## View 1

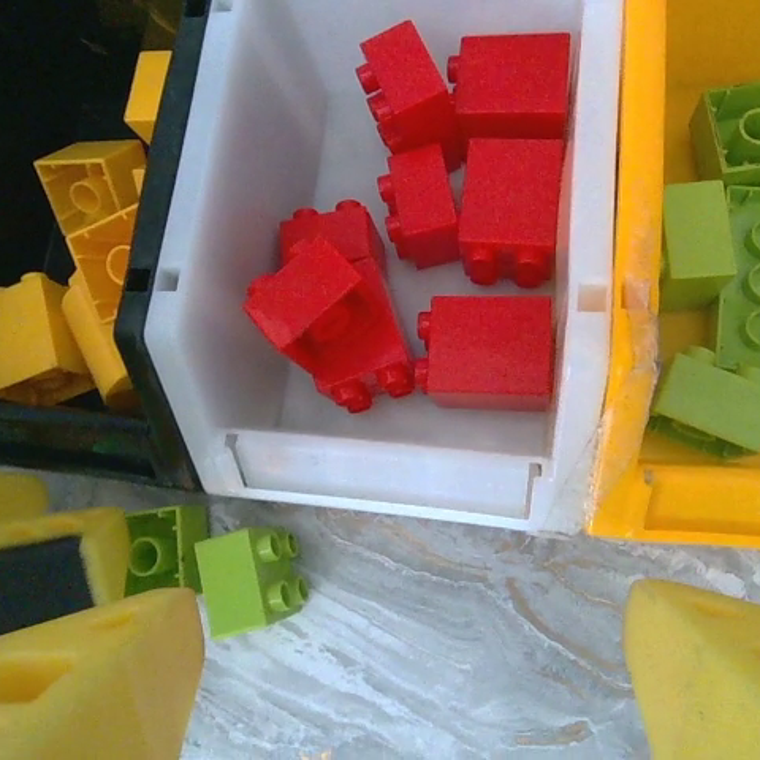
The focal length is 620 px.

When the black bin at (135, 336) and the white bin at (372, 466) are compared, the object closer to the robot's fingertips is the white bin.
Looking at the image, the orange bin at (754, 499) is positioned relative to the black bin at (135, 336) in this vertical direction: down.
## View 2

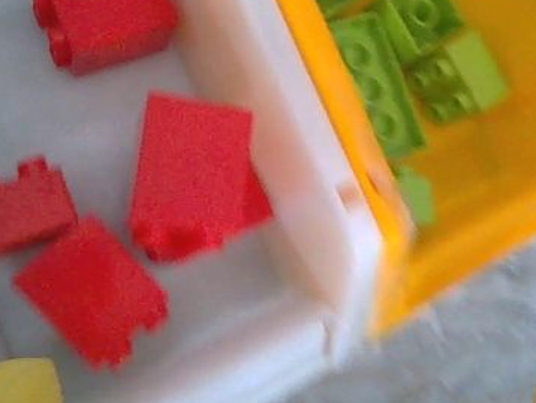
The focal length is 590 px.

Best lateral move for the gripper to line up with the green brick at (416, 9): right.
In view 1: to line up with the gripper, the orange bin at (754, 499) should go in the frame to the left.
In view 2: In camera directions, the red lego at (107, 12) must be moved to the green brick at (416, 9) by 11.9 centimetres right, 1.8 centimetres up and 6.0 centimetres forward.
